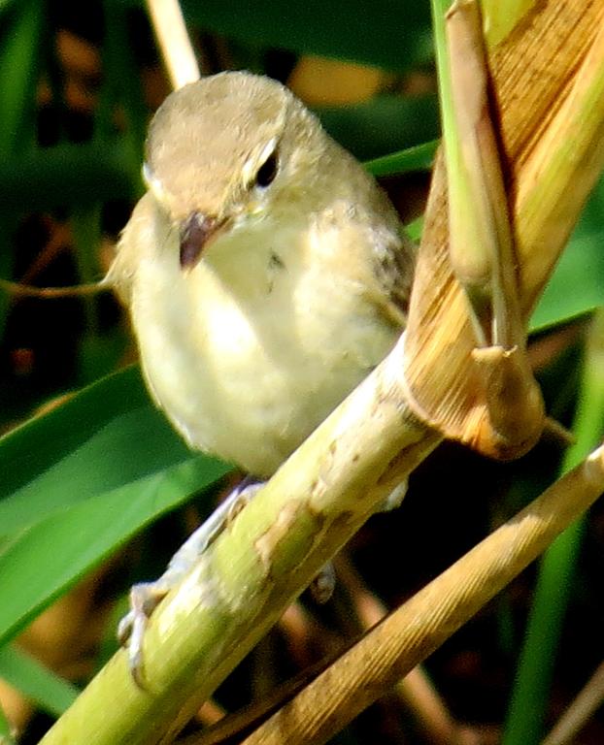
The distance between the camera and the bird seen at (x=258, y=269) comes out to 298 mm.
The distance separating the bird seen at (x=258, y=269) and pixel (x=558, y=50) is roughly 96 mm.
Looking through the camera, pixel (x=246, y=282) is about 298 mm away.
Pixel (x=558, y=50) appears at a camera distance of 211 mm.
